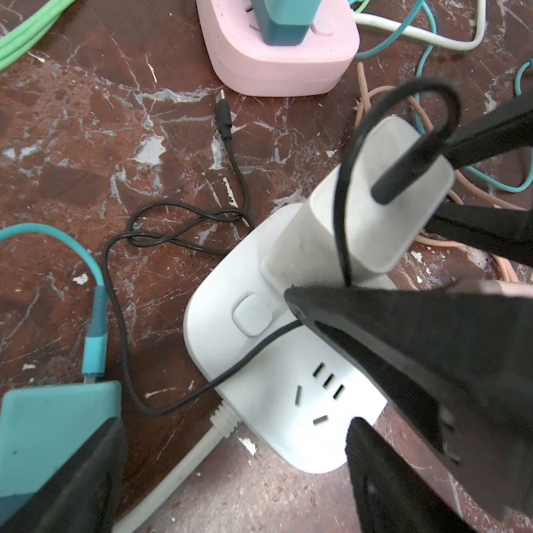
Operator: Shift the hand to face the white plug near (379,221): how much over and up or down? A rough figure will do.
Robot: Right by 4 centimetres; up by 6 centimetres
Operator: How far must I push the gripper forward so the fingertips line up with the white socket near (272,369)? A rough figure will do.
Robot: 4 centimetres
Operator: distance gripper fingertips→the loose teal charger near (47,433)? A rough figure will do.
Robot: 7 centimetres
